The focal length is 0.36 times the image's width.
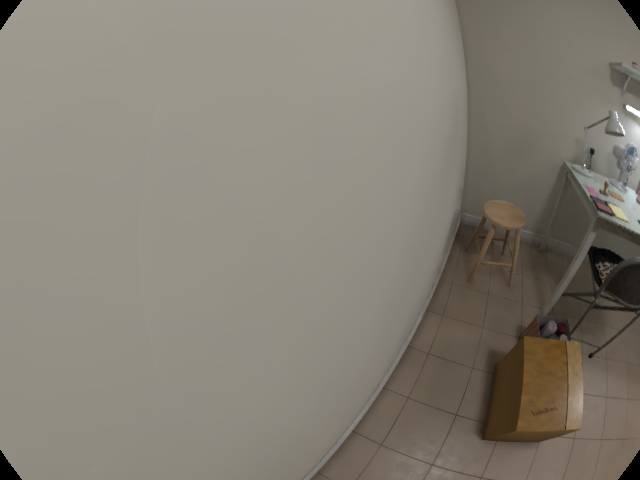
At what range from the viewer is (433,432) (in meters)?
0.67

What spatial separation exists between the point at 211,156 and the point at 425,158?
485mm

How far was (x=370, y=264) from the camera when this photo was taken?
1.162 ft

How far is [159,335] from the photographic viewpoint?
11.9 cm

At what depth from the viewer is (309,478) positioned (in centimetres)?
58.7

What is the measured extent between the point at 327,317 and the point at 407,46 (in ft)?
1.54

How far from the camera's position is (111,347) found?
0.297 ft

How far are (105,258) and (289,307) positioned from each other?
0.560ft

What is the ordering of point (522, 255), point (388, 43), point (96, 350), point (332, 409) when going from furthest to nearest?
point (522, 255)
point (332, 409)
point (388, 43)
point (96, 350)

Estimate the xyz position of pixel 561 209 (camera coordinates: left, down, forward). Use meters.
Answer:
(-1.777, -0.224, 1.014)

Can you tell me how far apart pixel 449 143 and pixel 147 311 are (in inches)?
36.47

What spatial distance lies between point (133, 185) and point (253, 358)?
0.18 metres

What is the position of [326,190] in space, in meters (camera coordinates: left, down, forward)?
(-0.006, -0.048, 0.220)

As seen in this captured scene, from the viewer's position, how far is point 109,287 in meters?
0.09

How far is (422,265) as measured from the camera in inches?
29.02

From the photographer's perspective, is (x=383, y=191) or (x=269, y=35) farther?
(x=383, y=191)

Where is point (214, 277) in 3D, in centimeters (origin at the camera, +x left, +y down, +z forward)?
(7.3, 2.6, 14.7)

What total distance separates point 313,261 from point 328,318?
0.338 ft

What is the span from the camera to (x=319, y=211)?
22.0 centimetres

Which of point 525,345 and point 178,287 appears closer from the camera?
point 178,287

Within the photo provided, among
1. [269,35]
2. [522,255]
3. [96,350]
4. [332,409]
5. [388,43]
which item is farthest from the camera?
[522,255]

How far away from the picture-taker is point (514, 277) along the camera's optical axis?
1.16m

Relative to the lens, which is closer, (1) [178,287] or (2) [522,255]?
(1) [178,287]
